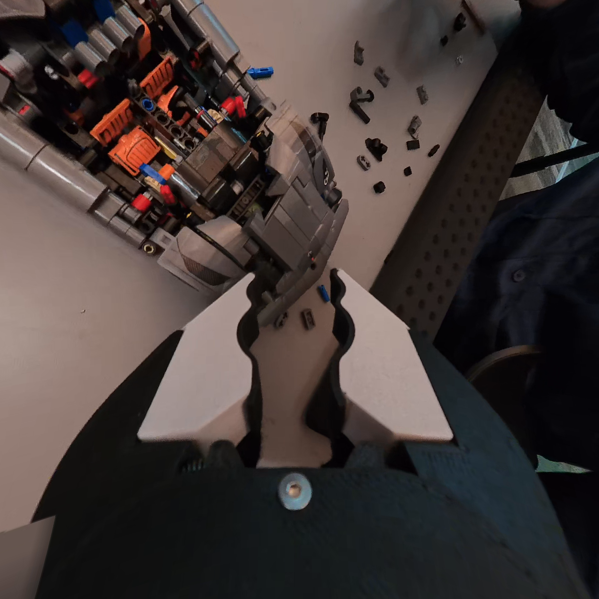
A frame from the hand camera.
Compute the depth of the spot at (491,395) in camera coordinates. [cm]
23.9
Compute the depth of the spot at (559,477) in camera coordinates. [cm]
25.6
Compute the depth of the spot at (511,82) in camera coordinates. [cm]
33.5
